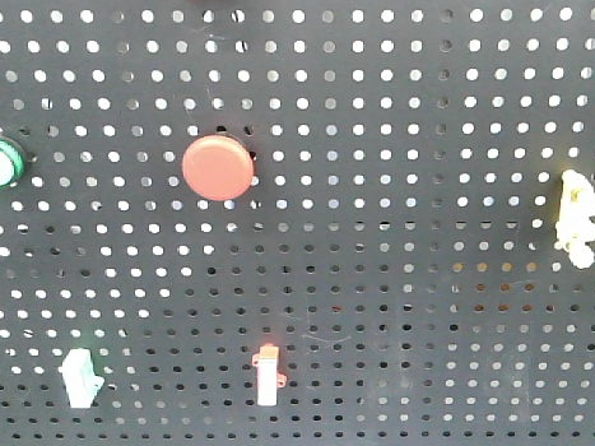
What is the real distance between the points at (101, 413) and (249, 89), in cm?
27.1
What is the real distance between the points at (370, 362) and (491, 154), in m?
0.169
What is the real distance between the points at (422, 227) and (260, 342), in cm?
13.7
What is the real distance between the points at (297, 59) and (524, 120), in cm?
13.3
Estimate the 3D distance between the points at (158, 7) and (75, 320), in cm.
21.6
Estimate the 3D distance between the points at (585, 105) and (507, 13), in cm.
7.1
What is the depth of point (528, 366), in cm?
43.7
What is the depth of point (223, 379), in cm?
44.0
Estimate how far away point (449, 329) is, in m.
0.425
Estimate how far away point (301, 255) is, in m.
0.398
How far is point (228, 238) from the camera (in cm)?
39.1
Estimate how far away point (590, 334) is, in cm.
42.9
